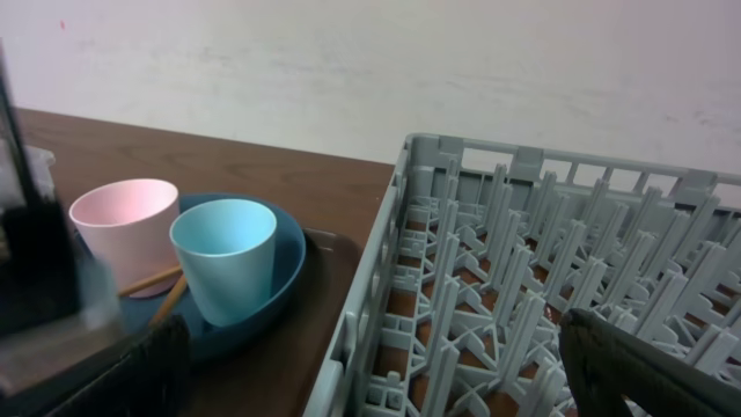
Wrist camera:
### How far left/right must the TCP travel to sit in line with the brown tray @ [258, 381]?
left by 0.079 m

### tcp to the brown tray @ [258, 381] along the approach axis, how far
0.120 m

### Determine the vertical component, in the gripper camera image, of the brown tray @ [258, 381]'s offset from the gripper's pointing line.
down by 0.154 m

